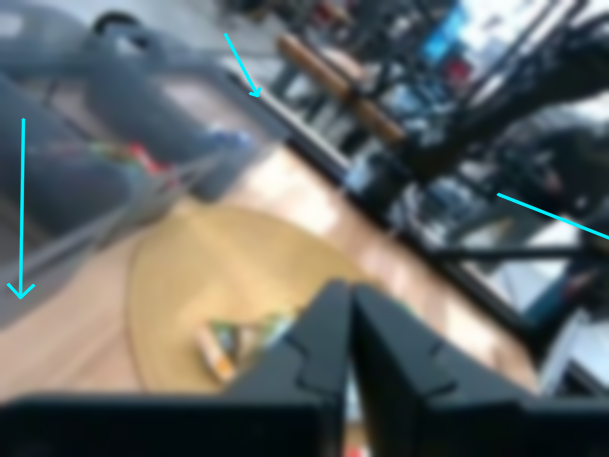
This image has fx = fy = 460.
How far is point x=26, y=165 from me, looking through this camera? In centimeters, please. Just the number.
30.0
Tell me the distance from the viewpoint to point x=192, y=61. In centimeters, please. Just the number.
68.8
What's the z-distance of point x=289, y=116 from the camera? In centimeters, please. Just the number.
89.2
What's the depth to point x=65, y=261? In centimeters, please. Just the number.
24.7
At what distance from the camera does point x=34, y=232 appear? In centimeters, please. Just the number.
31.0
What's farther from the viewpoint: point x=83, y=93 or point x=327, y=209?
point x=327, y=209
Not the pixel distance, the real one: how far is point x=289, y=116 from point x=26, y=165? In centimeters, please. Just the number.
63.6
